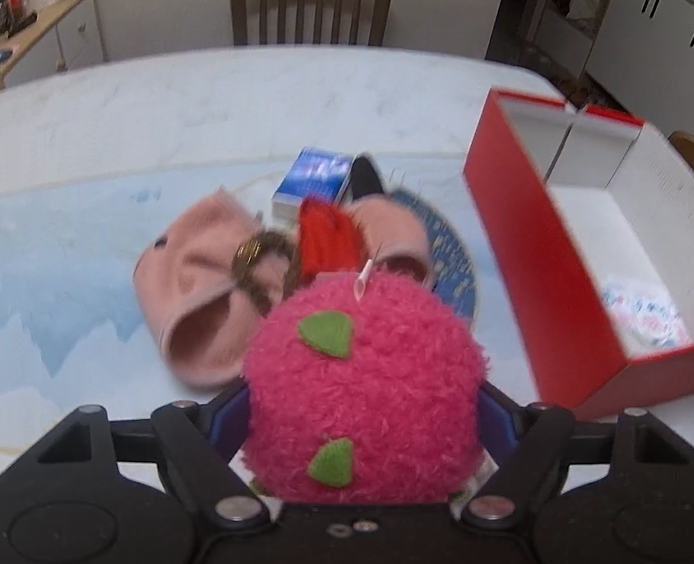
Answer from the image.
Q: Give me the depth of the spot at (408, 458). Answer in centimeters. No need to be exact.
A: about 11 centimeters
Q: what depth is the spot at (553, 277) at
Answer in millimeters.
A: about 262 millimeters
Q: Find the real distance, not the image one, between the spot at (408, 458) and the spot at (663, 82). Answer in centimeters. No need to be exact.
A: about 241 centimeters
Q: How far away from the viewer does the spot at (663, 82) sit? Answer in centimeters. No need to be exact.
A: about 157 centimeters
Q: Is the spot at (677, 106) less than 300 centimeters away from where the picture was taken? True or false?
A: true
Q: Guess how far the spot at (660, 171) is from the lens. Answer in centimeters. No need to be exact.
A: about 36 centimeters
